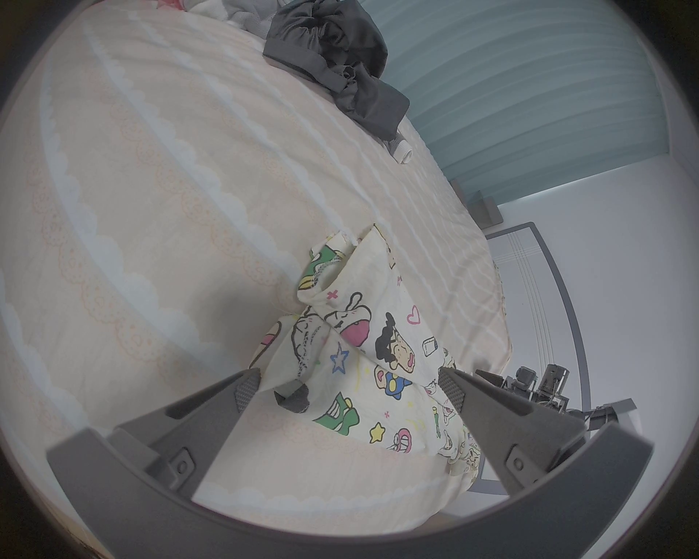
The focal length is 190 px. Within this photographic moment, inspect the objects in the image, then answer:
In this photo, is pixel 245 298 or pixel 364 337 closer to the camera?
pixel 245 298

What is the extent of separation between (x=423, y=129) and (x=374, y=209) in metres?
1.285

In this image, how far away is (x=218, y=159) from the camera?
0.107 m

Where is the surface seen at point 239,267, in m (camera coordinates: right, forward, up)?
(-0.070, 0.110, 0.008)

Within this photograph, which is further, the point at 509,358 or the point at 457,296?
the point at 509,358

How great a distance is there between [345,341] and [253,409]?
3.16 inches

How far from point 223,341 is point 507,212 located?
5.817 feet

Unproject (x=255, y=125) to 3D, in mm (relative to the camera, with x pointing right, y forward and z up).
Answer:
(-88, 134, 144)

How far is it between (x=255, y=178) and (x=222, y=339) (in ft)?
0.391

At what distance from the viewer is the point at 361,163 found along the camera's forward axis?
25.1cm

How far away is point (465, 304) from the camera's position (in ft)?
1.473

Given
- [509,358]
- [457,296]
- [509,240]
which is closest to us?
[457,296]

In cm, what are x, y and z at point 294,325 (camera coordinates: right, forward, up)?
(-3.4, 11.4, -2.9)

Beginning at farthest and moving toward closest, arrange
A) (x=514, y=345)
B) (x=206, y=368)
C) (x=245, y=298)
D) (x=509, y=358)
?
(x=514, y=345) > (x=509, y=358) > (x=245, y=298) > (x=206, y=368)

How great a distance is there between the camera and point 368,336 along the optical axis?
0.438 feet

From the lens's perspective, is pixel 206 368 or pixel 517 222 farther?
pixel 517 222

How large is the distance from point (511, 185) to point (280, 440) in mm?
1902

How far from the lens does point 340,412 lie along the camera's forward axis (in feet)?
0.420

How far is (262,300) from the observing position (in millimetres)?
116

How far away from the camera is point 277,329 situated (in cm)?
10.9

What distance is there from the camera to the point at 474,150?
1.017 m

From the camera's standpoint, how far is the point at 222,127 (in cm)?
11.1

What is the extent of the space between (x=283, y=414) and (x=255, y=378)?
4.5cm
